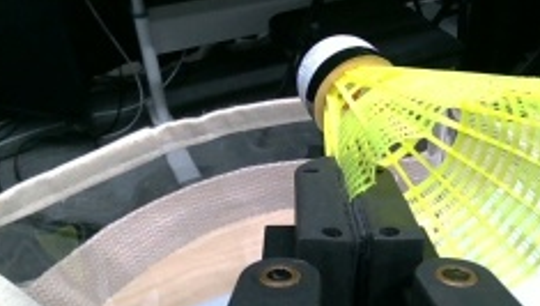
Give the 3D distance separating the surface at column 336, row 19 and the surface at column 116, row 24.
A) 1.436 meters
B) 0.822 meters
B

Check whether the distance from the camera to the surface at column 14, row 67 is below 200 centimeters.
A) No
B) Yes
B

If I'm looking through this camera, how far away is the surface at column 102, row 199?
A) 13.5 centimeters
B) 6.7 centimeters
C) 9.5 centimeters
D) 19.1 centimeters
D

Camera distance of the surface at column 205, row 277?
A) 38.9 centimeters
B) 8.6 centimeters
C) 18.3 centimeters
A

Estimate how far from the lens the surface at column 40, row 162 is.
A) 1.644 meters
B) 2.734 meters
A

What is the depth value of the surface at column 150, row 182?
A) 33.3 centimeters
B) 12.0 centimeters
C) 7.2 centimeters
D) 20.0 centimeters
D

